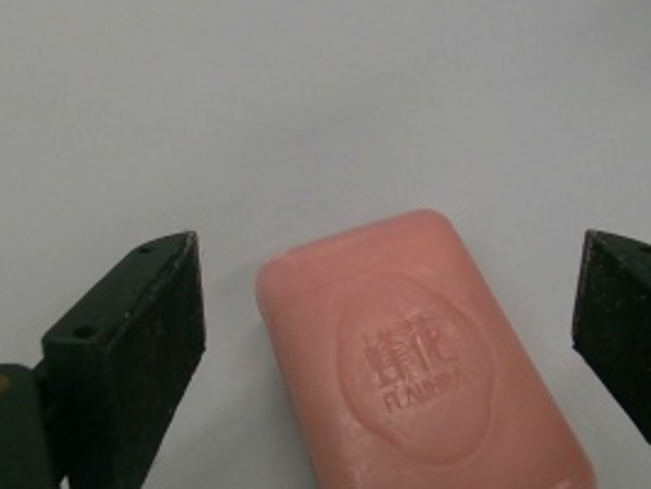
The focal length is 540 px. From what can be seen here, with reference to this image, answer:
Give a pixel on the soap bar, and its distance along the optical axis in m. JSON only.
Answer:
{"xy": [421, 369], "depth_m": 0.113}

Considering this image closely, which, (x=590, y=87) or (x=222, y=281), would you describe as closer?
(x=222, y=281)

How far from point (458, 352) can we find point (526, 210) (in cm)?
7.2

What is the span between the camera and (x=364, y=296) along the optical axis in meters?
0.12

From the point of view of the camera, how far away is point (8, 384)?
66 millimetres

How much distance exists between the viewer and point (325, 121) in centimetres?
18.9

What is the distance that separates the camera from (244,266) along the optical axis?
0.16 m

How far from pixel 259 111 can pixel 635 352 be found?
147 millimetres

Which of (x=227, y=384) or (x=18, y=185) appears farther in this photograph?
(x=18, y=185)

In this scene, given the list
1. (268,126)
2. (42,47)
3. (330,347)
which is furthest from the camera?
(42,47)

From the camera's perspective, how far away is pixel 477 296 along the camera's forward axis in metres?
0.12

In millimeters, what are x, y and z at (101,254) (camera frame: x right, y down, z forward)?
(-68, 3, 163)

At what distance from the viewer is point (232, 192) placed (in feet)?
0.57

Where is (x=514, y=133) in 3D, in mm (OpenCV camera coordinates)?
(66, -39, 184)

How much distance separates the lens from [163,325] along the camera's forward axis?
0.08 metres

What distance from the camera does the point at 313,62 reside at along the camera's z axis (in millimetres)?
206

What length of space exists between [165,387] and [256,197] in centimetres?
9.8

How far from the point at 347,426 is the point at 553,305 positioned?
0.249 ft
